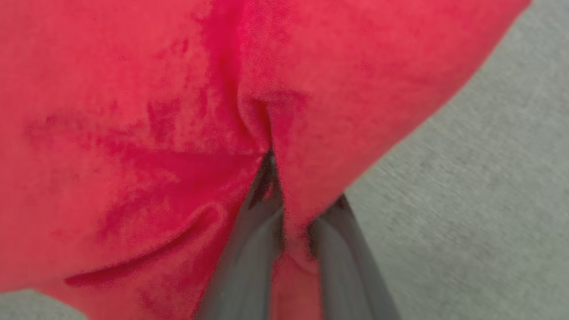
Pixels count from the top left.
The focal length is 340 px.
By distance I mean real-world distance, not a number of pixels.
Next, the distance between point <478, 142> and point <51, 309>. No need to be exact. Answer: Just about 192 millimetres.
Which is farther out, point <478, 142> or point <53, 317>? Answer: I think point <478, 142>.
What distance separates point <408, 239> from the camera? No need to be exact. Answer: 150 millimetres from the camera.
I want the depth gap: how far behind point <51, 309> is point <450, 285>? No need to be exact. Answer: I'd say 22 millimetres.
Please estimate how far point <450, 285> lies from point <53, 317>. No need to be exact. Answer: ~165 millimetres
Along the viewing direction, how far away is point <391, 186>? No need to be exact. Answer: 147 millimetres, roughly.
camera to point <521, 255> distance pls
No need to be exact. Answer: 161 millimetres from the camera.
